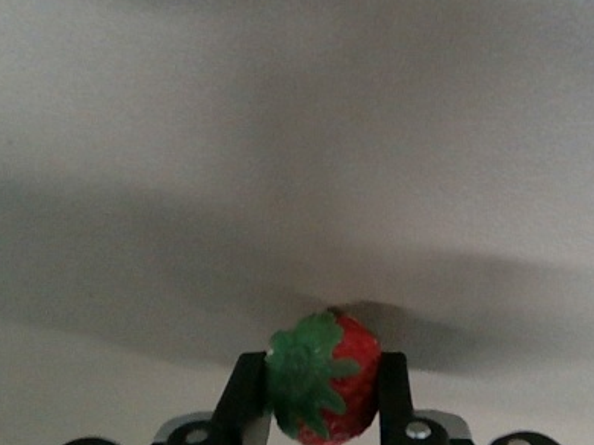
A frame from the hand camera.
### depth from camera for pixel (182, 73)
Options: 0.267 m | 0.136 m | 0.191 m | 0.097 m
0.136 m

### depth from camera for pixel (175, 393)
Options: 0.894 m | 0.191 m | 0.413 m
0.191 m

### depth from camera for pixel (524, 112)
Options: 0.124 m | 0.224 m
0.124 m

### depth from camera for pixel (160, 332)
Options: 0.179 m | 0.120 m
0.179 m

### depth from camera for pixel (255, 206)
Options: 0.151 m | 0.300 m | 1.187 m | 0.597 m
0.151 m

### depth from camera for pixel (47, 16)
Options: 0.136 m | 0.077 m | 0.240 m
0.136 m

